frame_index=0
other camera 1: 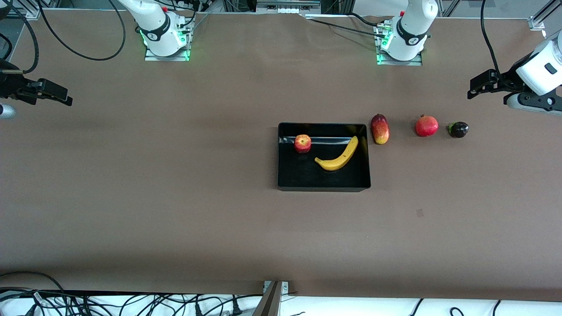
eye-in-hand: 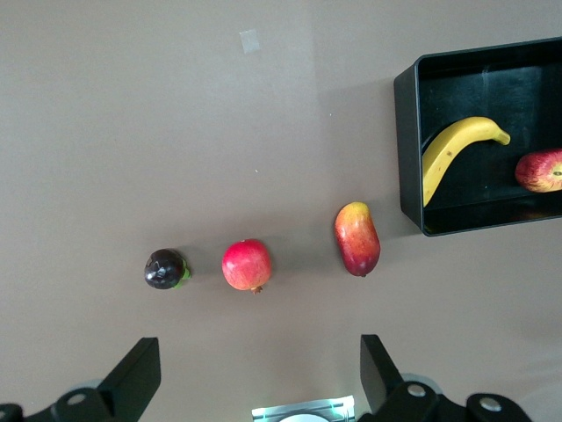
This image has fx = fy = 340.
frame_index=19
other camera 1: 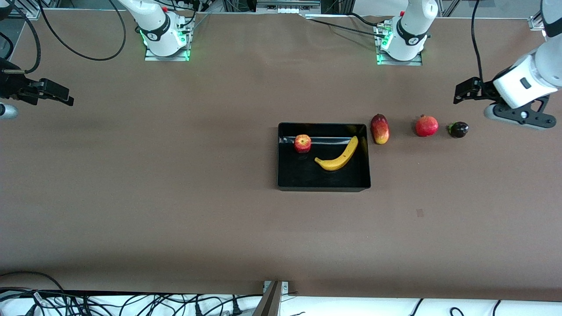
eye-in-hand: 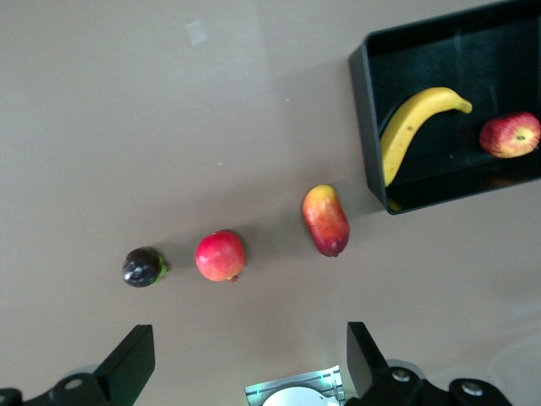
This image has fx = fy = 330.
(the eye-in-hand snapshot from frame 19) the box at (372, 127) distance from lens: 43.3 centimeters
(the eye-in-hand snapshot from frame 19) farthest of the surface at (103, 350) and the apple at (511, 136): The surface at (103, 350)
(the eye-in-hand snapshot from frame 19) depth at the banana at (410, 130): 49.5 centimeters
